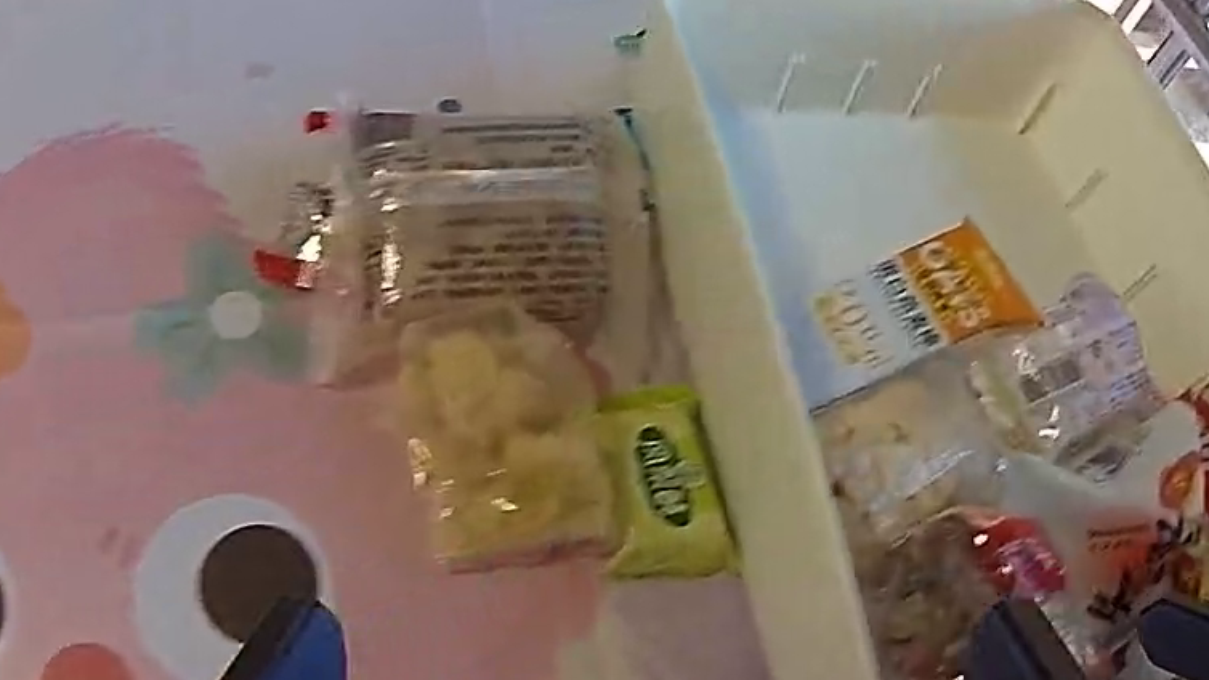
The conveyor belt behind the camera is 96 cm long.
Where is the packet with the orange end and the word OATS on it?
It is in the pale bin, along with other packets.
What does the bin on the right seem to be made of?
Pale, hard plastic
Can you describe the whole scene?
Several packaged items lie on a surface with a pink and white pattern of flowers and circles. To the right is a pale bin holding more packets, some in clear wrapping. Dark and blue gripper tips show along the bottom edge.
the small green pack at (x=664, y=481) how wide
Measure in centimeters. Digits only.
3.6
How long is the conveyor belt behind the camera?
96 cm
